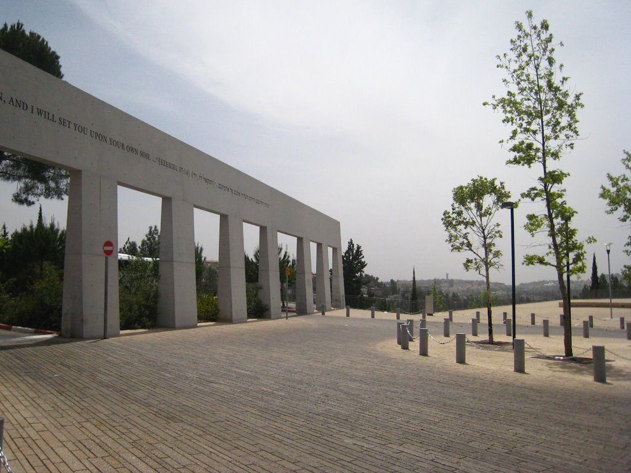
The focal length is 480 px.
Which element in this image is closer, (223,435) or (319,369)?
(223,435)

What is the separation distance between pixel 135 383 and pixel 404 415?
14.8 feet

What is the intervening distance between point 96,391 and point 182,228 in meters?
12.2

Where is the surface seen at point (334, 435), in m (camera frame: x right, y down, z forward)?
(0.23, 2.41, 5.84)

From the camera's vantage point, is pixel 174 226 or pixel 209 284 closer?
pixel 174 226

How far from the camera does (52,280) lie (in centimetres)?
1602

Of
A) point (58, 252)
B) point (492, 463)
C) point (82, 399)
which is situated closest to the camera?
point (492, 463)

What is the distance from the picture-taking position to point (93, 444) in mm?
5152

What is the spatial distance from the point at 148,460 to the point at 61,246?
21363 mm

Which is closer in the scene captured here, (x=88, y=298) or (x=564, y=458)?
(x=564, y=458)

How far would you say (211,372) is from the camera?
31.2 ft

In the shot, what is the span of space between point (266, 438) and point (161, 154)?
14.6m

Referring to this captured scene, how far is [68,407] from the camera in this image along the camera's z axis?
648 centimetres

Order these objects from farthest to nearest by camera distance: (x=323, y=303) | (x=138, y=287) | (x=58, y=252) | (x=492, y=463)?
(x=323, y=303), (x=58, y=252), (x=138, y=287), (x=492, y=463)

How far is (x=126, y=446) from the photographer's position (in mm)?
5141

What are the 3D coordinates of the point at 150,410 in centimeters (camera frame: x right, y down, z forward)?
(-225, 238, 660)

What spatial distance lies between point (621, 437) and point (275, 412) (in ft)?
14.6

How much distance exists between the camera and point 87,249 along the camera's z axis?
14.0 meters

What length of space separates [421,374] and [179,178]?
42.4ft

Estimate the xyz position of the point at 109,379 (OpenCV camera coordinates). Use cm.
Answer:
(-354, 247, 832)

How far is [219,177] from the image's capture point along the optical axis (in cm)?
2239

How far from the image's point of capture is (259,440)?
5590 millimetres

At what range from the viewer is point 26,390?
23.6ft
